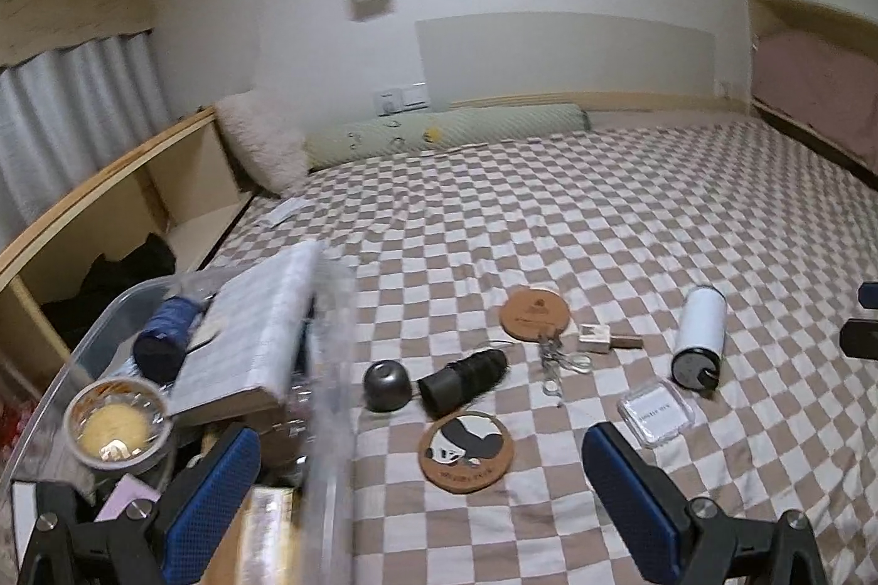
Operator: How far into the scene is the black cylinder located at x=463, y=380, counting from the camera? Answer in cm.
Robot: Its depth is about 41.6 cm.
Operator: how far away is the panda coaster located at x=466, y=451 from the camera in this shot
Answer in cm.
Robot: 37.0 cm.
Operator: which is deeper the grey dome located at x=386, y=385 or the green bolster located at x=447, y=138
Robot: The green bolster is further.
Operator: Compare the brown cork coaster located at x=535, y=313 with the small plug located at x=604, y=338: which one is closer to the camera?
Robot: The small plug, I think.
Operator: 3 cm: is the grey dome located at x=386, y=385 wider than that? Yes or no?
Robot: Yes
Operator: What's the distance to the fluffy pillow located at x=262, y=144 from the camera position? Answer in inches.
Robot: I'd say 34.1 in.
